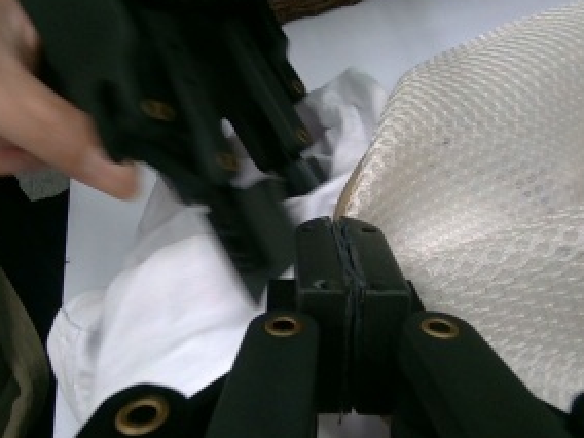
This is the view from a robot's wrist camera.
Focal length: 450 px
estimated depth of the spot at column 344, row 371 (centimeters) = 8.3
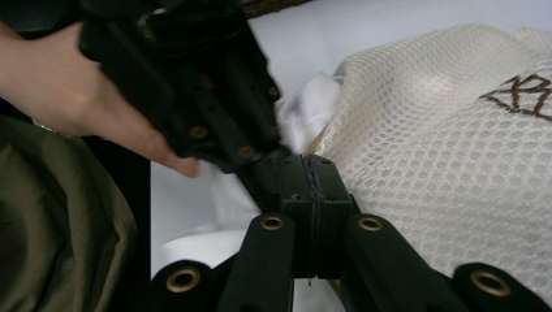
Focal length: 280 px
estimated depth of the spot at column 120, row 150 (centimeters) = 39.8
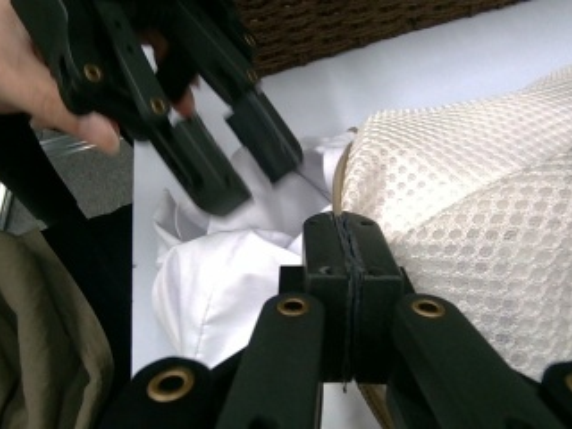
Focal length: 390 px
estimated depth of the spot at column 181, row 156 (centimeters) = 15.1
